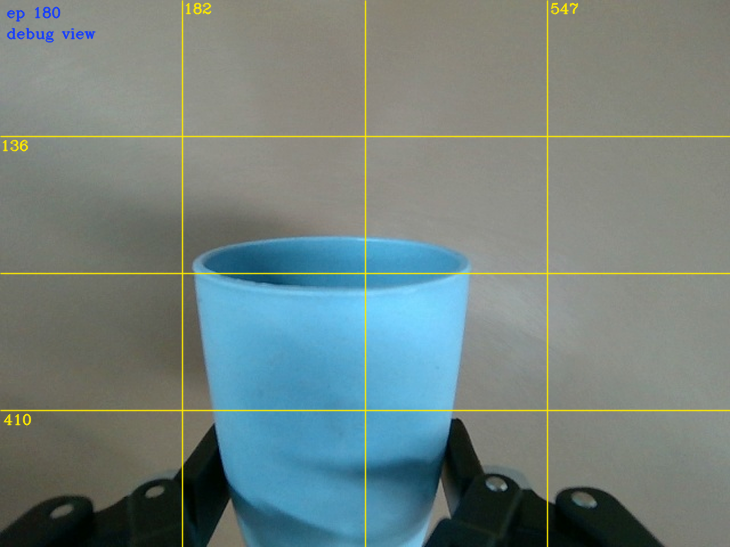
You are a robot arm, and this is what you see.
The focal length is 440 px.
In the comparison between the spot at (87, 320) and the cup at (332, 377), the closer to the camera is the cup at (332, 377).
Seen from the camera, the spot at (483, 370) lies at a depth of 29.0 centimeters.
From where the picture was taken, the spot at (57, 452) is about 26.9 centimeters away.
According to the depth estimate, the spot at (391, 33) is 26.7 centimeters from the camera.
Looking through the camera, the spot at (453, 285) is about 12.4 centimeters away.
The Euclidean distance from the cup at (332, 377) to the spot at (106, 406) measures 23.2 centimeters.
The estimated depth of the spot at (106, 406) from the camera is 27.0 centimeters.
